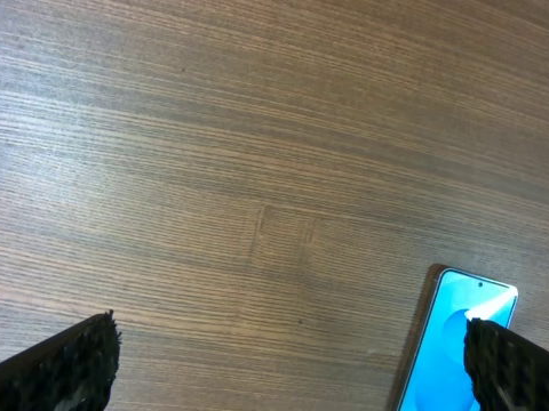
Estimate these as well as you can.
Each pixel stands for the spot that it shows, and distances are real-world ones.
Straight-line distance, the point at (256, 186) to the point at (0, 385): 205 mm.
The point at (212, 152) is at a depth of 257 mm.
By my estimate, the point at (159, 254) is 256 mm from the camera.
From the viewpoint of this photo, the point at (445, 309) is 276 mm away.
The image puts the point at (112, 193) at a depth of 250 mm.
